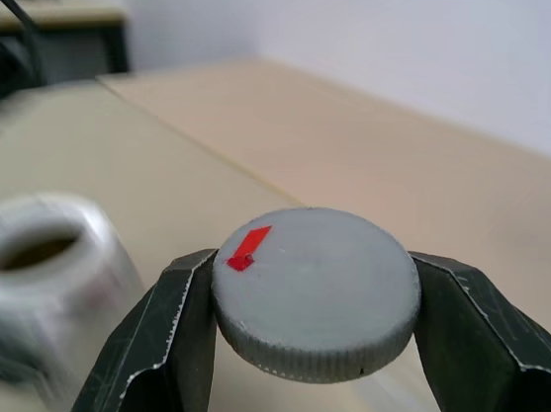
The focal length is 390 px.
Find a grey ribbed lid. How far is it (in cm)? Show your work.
Location: (317, 289)
Edges: (215, 295), (419, 295)
Size in the image = 419 - 215 = 204 px
True size ≈ 4.4 cm
Distance = focal length * true size / size in the image = 390 * 4.4 / 204 = 8.4 cm
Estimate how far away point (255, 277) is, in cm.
8.8
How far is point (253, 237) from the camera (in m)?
0.100
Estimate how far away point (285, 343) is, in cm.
7.4
